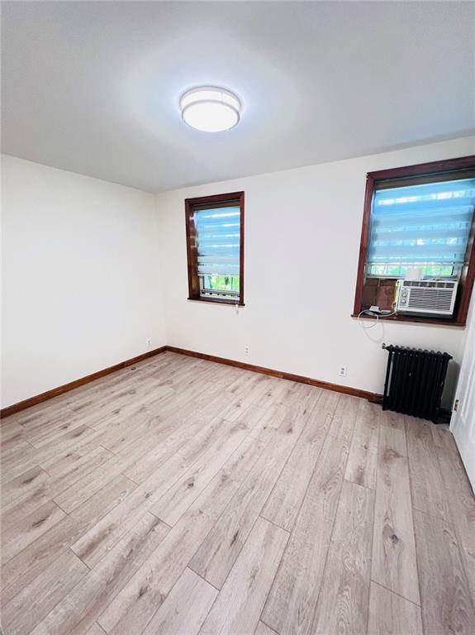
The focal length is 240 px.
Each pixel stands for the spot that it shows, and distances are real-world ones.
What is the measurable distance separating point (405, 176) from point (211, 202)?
2.15m

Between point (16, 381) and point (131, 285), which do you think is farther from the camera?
point (131, 285)

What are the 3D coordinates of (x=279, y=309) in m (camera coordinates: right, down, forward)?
(0.51, -0.10, 2.97)

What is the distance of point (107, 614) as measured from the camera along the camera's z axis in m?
1.04

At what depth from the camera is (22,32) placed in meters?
1.03

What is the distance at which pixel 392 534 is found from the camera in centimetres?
135

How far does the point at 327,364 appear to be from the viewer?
2.80m

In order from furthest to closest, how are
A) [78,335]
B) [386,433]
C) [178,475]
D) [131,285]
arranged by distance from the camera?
[131,285] → [78,335] → [386,433] → [178,475]

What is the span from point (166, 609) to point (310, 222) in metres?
2.97

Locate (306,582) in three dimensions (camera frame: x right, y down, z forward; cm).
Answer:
(32, 125, 115)

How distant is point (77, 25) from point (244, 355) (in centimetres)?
301

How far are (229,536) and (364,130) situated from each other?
9.26 feet

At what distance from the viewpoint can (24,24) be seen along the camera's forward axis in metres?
1.00

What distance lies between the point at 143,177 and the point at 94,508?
3.14 meters

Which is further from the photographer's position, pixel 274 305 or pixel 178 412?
pixel 274 305

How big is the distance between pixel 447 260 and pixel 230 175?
2.36m

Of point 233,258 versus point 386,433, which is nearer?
point 386,433

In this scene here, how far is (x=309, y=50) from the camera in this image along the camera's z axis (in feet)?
3.72

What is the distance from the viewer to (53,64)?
119 centimetres

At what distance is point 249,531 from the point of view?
4.49 ft

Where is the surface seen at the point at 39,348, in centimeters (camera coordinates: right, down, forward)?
(-208, 32, 255)

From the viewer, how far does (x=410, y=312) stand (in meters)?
2.36

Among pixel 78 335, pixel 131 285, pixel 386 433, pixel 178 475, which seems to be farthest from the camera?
pixel 131 285
